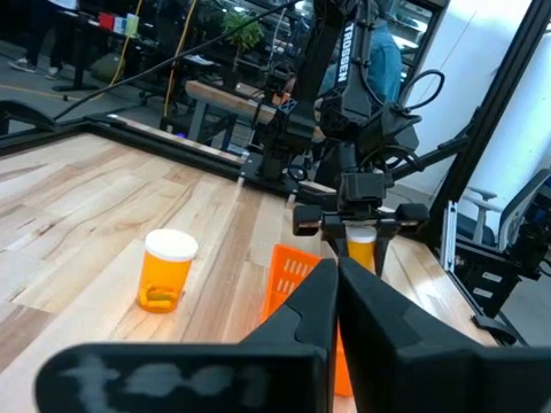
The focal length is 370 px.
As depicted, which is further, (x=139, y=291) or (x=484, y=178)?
(x=484, y=178)

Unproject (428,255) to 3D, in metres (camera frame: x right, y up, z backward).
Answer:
(0.313, -0.099, -0.732)

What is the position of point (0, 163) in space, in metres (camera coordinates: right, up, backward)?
(-0.373, 0.059, -0.538)

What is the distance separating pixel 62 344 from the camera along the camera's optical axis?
0.975 feet

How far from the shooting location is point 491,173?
332.6 cm

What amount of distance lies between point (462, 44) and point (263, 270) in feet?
12.97

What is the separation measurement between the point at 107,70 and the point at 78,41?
1.412 ft

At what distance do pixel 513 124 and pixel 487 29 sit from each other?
1.00 meters

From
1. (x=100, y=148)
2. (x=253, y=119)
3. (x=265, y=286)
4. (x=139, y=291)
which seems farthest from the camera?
(x=253, y=119)

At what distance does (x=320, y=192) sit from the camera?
79.0 cm

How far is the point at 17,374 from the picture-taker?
26.6 centimetres

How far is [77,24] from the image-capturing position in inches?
167.78

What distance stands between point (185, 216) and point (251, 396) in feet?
1.77

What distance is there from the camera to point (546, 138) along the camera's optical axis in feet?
10.52

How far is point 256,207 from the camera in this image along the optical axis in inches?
26.75

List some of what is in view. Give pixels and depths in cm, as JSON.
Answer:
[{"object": "bottle", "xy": [361, 246], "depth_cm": 49.2}]

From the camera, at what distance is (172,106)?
11.193 feet
